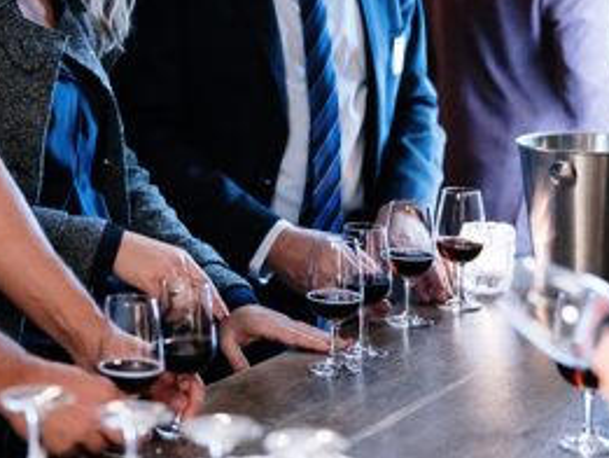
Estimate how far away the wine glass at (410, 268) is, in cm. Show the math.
Endpoints: (402, 201), (414, 328)
True size ≈ 19.9 cm
Size in pixels = √((414 − 402)² + (328 − 201)²) = 128 px
Focal length ≈ 1450 px
Depth = focal length × true size / size in pixels = 1450 × 19.9 / 128 = 225.4 cm
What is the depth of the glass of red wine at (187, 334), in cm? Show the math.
Endpoints: (184, 279), (193, 377)
True size ≈ 12.1 cm
Size in pixels = √((193 − 184)² + (377 − 279)²) = 98 px
Depth = focal length × true size / size in pixels = 1450 × 12.1 / 98 = 179.0 cm
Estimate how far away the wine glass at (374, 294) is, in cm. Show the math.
Endpoints: (366, 223), (375, 359)
True size ≈ 20.1 cm
Size in pixels = √((375 − 366)² + (359 − 223)²) = 136 px
Depth = focal length × true size / size in pixels = 1450 × 20.1 / 136 = 214.3 cm
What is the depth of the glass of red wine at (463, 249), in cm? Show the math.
Endpoints: (460, 186), (460, 312)
True size ≈ 20.5 cm
Size in pixels = 312 − 186 = 126 px
Depth = focal length × true size / size in pixels = 1450 × 20.5 / 126 = 235.9 cm
